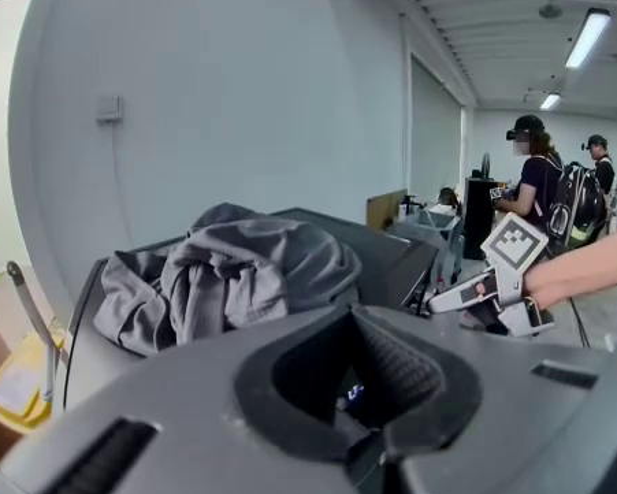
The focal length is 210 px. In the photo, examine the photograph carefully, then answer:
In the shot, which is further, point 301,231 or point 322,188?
point 322,188

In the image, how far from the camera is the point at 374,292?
275 mm

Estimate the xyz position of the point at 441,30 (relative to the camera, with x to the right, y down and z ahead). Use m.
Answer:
(1.355, -2.328, 1.172)

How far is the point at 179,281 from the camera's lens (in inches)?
9.13

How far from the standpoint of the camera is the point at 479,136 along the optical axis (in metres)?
2.983

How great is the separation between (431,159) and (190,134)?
278.3 centimetres

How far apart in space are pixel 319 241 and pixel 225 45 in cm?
83.6

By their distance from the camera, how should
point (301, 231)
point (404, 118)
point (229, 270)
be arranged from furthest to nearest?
point (404, 118)
point (301, 231)
point (229, 270)

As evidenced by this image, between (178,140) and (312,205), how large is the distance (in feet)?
2.220

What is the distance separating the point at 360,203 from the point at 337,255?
112.4 cm

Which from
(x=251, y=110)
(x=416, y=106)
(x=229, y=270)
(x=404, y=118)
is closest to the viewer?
(x=229, y=270)

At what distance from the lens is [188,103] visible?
1.887ft

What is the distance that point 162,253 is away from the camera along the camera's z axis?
406 mm

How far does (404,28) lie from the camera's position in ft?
3.321

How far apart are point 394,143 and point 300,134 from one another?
93.3 centimetres

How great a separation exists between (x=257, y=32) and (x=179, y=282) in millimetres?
960

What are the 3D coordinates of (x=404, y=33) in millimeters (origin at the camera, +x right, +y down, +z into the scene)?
(737, -1792, 1041)

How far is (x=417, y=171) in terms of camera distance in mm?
2092

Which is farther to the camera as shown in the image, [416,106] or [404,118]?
[416,106]

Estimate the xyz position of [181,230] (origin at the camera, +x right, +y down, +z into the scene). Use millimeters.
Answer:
(-466, -45, 724)

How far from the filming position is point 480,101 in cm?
270.8

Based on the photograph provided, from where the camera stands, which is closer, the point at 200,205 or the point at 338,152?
the point at 200,205

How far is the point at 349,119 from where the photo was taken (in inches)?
40.79
